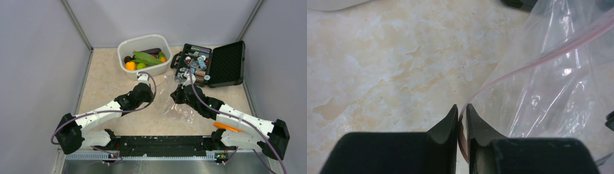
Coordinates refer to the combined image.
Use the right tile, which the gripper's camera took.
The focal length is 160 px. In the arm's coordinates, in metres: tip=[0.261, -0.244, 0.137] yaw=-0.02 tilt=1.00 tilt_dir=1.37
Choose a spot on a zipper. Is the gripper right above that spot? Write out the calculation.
Zipper: pixel (531, 63)
Spot straight below the gripper: (443, 105)
Error right in the image ≈ 0.181 m
Error up in the image ≈ 0.086 m
Image right, in the arm's axes = (cos(yaw), sin(yaw)) = (cos(-0.02), sin(-0.02)) = (1.000, -0.020)
Image up, in the arm's axes = (-sin(yaw), cos(yaw)) = (0.020, 1.000)
Move = error right × image right + error up × image up = 0.181 × (1.000, -0.020) + 0.086 × (0.020, 1.000) = (0.183, 0.082) m
Target = tip + move = (0.261, -0.244) + (0.183, 0.082) = (0.444, -0.162) m
Length of the move = √(0.183² + 0.082²) = 0.201 m
Lined up (within 0.02 m)? 0.201 ≥ 0.02, so no
